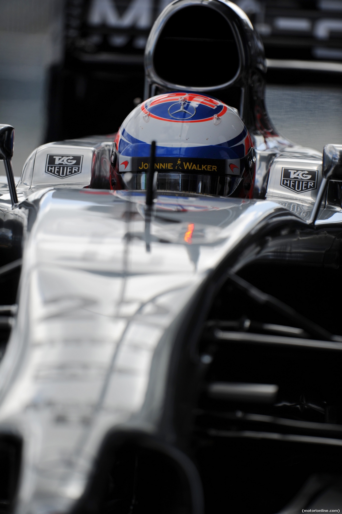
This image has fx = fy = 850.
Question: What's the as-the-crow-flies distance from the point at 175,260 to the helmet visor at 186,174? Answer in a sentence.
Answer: The Euclidean distance from the point at 175,260 to the helmet visor at 186,174 measures 43.5 cm.

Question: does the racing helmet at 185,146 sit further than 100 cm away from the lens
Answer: yes

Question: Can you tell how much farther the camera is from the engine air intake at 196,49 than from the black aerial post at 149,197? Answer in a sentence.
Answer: From the viewpoint, the engine air intake at 196,49 is farther than the black aerial post at 149,197 by approximately 85.4 cm.

